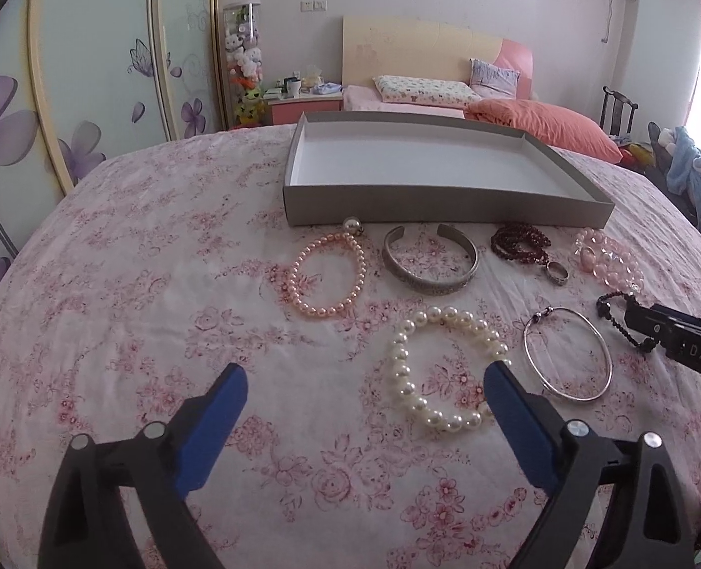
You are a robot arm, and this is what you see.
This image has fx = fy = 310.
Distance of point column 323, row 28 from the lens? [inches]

60.4

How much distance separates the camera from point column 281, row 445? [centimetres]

12.2

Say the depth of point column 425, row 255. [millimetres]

209

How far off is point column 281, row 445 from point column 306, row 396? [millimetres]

27

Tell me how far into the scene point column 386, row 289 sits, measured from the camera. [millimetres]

186

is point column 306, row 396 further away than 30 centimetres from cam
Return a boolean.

False

